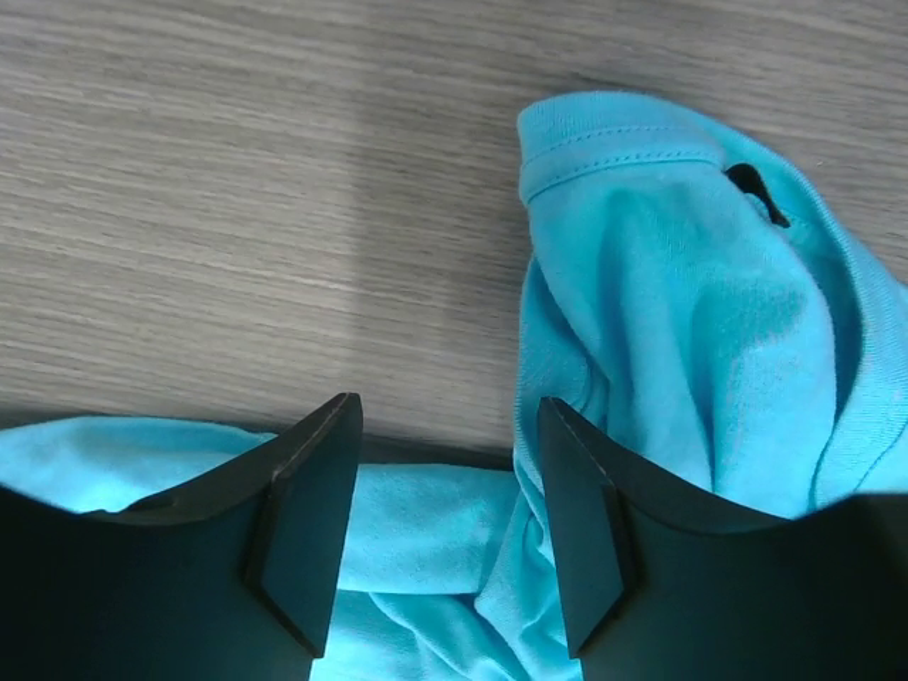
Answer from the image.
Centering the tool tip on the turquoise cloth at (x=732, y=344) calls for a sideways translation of 7.1 cm right.
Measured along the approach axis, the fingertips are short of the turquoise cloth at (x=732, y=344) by 0.6 cm.
